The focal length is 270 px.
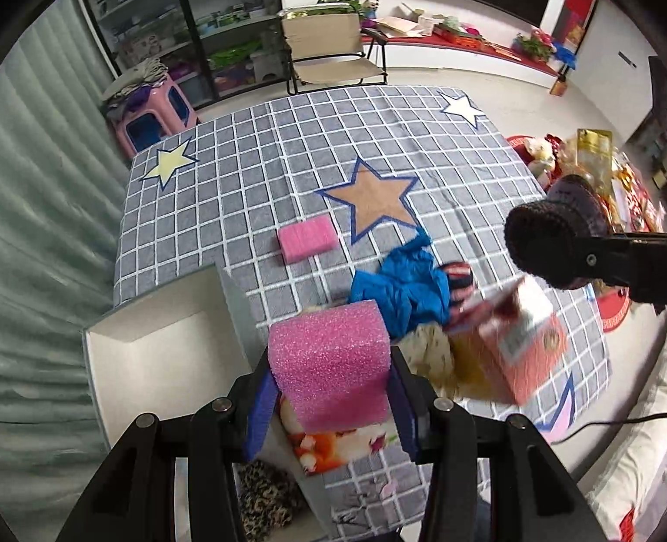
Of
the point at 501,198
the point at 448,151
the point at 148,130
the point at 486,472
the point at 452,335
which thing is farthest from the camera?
the point at 148,130

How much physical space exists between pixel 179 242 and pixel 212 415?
0.344 meters

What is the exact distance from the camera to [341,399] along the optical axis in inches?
4.01

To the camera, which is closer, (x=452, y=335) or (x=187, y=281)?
(x=452, y=335)

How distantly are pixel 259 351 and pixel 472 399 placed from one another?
213 millimetres

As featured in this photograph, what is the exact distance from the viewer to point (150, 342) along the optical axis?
0.940 ft

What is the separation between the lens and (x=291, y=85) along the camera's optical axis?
4.158 feet

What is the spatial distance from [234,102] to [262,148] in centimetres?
124.8

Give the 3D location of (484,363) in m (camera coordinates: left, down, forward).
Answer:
(-0.108, 0.064, 0.161)

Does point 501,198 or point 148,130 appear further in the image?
point 148,130

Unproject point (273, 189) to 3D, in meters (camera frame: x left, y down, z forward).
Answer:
(0.087, -0.120, 0.374)

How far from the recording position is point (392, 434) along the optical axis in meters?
0.203

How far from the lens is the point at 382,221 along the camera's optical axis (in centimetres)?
35.4

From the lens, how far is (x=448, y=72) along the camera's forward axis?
4.739 ft

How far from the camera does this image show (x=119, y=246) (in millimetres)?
341

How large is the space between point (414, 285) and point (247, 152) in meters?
0.342

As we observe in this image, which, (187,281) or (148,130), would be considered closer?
(187,281)

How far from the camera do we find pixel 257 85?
1244 mm

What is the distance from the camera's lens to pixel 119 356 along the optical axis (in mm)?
252

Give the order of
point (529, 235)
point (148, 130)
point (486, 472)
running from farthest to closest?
1. point (148, 130)
2. point (486, 472)
3. point (529, 235)

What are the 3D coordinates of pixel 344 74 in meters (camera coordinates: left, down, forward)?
(-0.050, -0.900, 0.982)

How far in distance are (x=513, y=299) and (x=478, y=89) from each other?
204.2 centimetres

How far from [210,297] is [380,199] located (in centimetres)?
26.0
